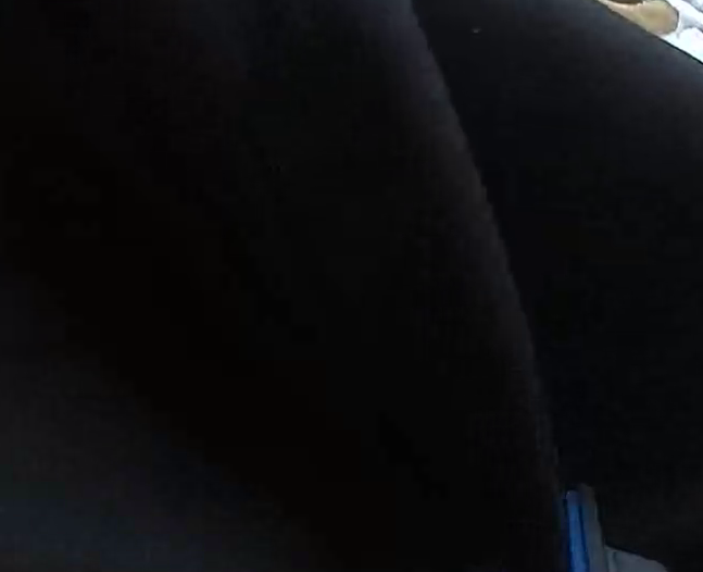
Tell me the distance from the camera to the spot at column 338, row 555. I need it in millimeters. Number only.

105

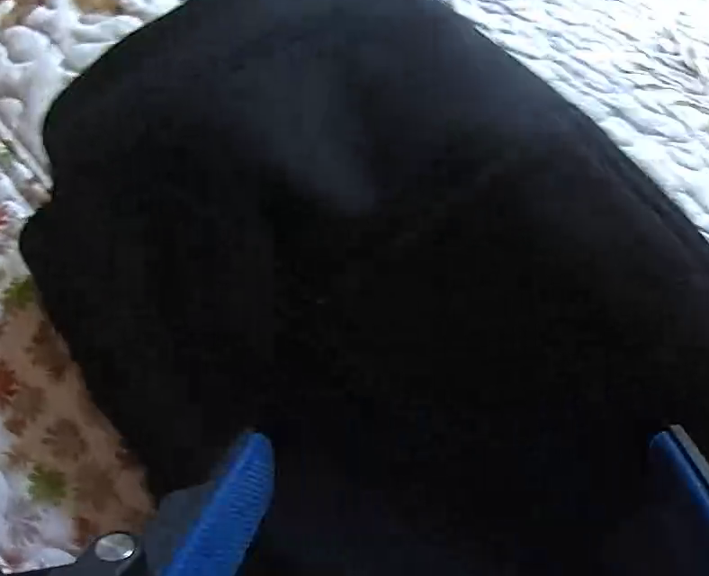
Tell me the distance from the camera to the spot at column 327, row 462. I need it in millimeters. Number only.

130

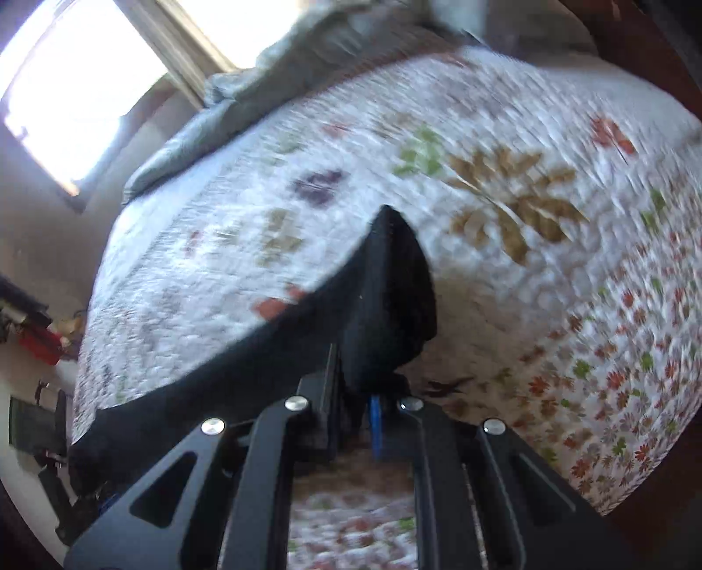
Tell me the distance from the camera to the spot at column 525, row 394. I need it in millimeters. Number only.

137

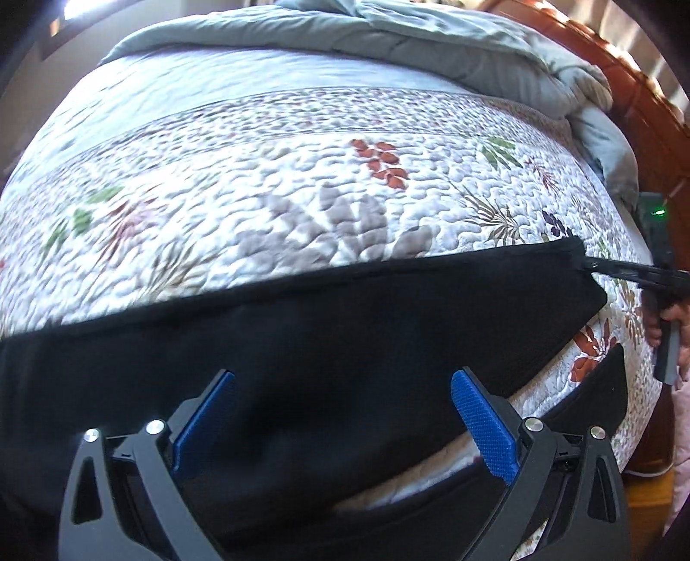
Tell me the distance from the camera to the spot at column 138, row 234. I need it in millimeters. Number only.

189

